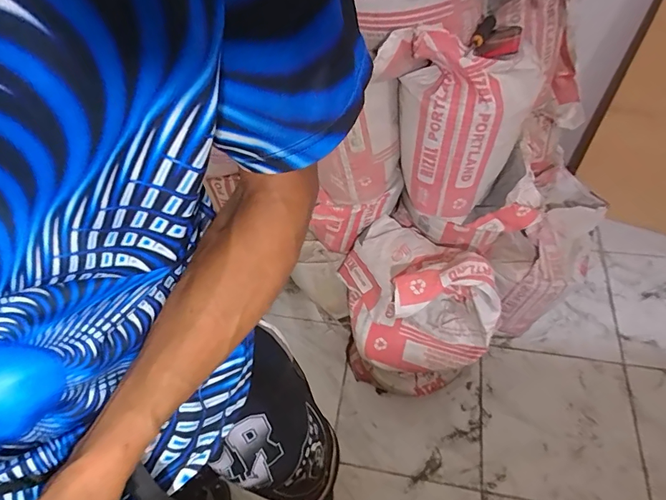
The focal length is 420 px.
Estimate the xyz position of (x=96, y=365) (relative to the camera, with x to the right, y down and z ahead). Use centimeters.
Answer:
(-15.3, 7.5, 26.9)

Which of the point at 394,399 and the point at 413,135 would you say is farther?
the point at 394,399

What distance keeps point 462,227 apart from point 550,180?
0.405 m

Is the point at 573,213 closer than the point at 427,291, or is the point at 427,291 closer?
the point at 427,291

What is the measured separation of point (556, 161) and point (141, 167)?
4.166 feet

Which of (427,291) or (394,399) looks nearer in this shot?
(427,291)

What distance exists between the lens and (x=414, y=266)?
948 mm

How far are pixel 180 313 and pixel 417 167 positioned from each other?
684mm

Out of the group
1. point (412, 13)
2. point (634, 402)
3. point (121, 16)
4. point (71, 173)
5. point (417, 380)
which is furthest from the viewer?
point (634, 402)

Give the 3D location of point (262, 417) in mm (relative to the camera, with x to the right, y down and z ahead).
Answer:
(-73, 174, 433)

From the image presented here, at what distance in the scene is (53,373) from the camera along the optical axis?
0.259 m

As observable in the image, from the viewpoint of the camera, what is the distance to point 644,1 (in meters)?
0.927

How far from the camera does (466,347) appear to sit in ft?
3.279

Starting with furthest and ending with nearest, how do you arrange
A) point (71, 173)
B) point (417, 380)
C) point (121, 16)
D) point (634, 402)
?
point (634, 402) → point (417, 380) → point (71, 173) → point (121, 16)

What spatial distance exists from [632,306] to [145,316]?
141.1 centimetres

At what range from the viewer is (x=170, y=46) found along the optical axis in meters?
0.185

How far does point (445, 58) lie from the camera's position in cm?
67.7

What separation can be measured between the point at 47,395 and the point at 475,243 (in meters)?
0.937

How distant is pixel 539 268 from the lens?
1061 millimetres

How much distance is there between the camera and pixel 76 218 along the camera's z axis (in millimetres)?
219

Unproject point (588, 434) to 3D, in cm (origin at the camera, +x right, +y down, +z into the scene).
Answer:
(66.1, 47.8, 108.1)

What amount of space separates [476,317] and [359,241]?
337mm

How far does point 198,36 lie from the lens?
0.185 meters
